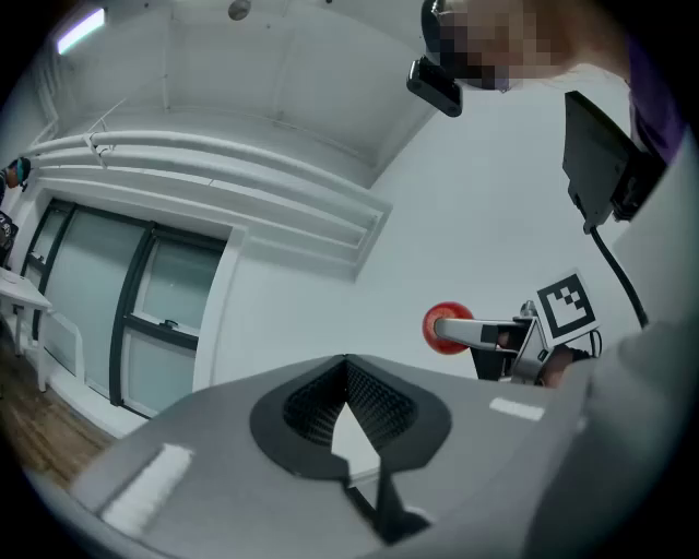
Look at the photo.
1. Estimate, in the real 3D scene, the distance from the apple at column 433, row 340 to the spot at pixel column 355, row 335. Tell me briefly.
Estimated: 1024 mm.
